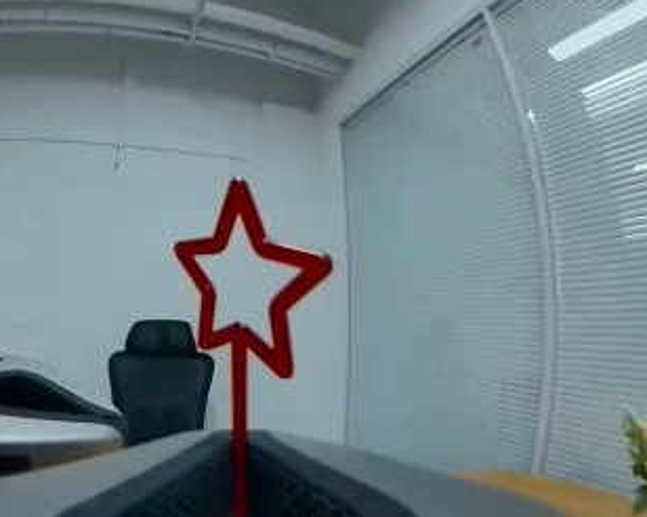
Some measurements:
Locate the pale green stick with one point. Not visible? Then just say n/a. n/a
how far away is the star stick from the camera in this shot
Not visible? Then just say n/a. Approximately 1.83 meters
